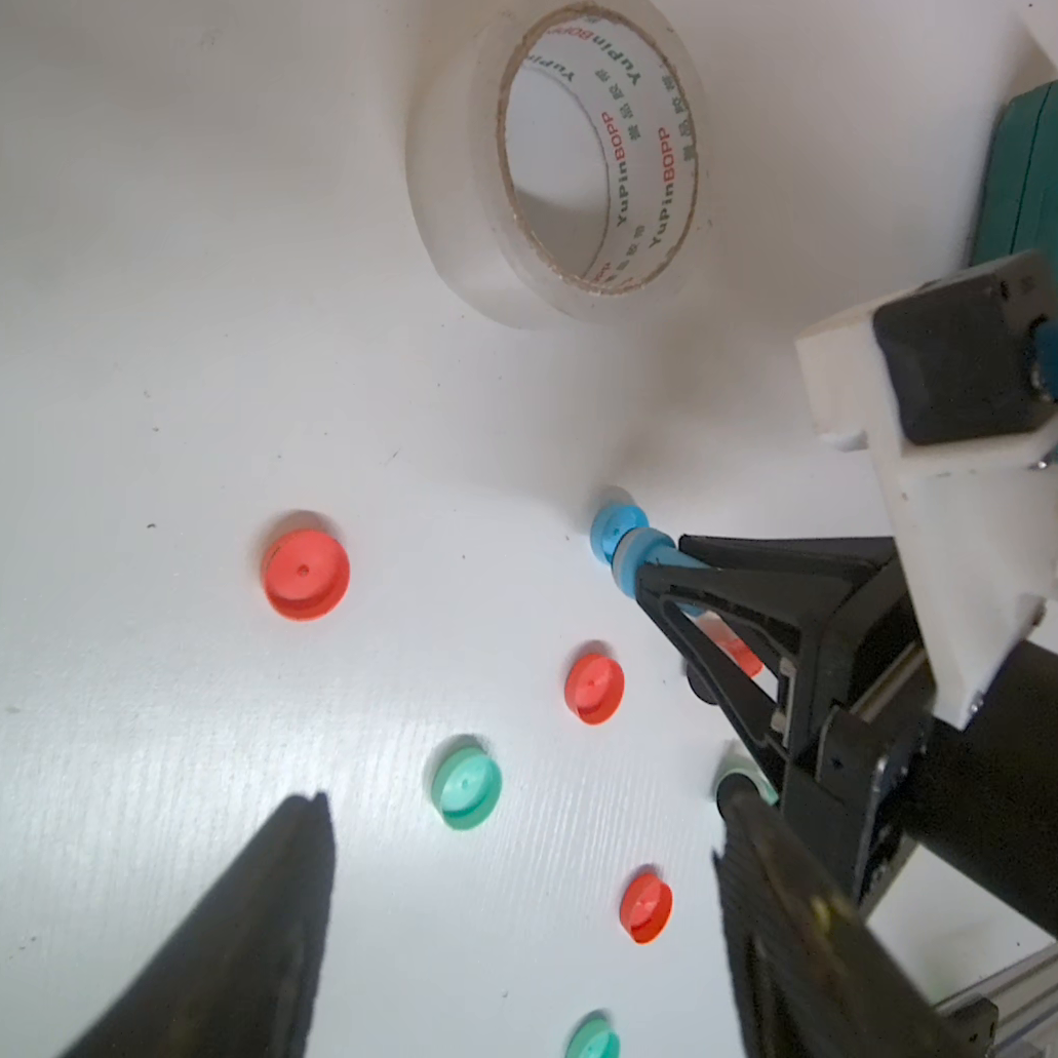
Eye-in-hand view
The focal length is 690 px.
Which way should the red round cap at pixel (308, 571) slide to reach the nearer side edge of the photo, right or left? Answer in JSON.
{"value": "left"}
Which side of the photo, top or bottom, should a crop start from so that the tape roll disappears before the red round cap at pixel (308, 571)? Answer in JSON.
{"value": "top"}
Starting at the tape roll and applying the offset to the red round cap at pixel (308, 571) twice, on which side of the red round cap at pixel (308, 571) do you land, right or left? Answer in JSON.
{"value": "left"}
